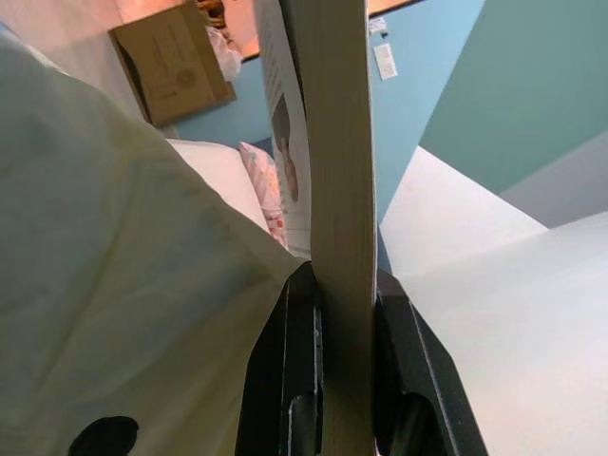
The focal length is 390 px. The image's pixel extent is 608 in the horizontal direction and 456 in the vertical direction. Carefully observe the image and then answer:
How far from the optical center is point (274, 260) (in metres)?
0.122

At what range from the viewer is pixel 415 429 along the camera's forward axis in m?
0.066

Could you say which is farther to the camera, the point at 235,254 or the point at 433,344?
the point at 235,254

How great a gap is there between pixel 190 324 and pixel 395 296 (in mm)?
68

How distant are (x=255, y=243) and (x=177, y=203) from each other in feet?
0.103

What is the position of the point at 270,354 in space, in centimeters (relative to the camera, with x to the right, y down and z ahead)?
(-0.7, 2.4, 7.0)

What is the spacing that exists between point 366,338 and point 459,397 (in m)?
0.020

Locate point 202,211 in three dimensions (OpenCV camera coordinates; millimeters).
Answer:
(-35, -3, 132)

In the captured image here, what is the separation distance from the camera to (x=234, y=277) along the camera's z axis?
4.78 inches

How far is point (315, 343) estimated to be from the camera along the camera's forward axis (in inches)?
2.79

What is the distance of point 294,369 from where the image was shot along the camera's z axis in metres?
0.067

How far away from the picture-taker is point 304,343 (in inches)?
2.76

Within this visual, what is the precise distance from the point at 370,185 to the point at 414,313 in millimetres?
27

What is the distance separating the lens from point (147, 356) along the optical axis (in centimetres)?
11.3

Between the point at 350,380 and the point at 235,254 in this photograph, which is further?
the point at 235,254

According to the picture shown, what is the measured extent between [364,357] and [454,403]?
20 millimetres

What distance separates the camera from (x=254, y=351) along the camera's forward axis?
0.073 metres

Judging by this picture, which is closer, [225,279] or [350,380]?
[350,380]

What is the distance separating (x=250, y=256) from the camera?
0.125 m

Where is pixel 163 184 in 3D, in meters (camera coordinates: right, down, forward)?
(-0.050, -0.013, 0.136)
